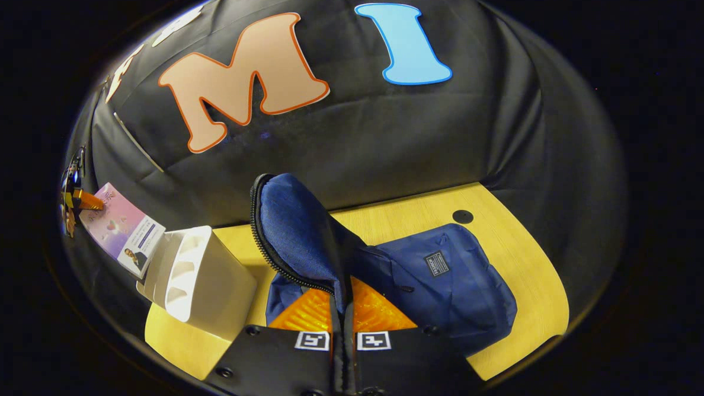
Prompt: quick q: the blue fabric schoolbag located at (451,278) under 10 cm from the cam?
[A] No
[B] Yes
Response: A

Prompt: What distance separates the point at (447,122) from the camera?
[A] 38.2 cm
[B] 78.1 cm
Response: A

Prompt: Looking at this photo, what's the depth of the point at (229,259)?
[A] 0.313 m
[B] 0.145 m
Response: A

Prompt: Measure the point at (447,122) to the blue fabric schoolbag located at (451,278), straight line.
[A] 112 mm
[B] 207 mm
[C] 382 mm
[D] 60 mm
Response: C

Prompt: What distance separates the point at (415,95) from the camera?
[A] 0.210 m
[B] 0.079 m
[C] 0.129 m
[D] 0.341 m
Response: D

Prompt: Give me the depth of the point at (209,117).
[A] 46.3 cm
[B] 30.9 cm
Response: B

